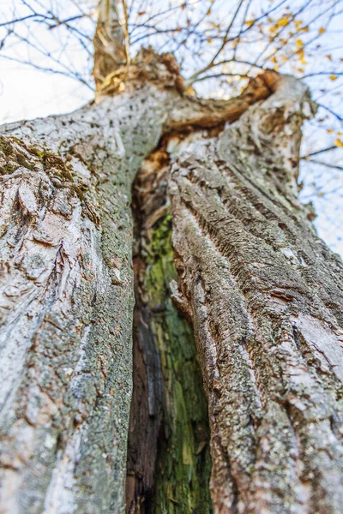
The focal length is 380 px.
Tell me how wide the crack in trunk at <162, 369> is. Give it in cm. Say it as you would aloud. Seventeen centimetres.
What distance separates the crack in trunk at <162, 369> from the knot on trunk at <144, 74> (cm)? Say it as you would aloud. One hundred forty-one centimetres.
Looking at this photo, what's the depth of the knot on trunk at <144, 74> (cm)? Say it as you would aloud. One hundred eighty-three centimetres.
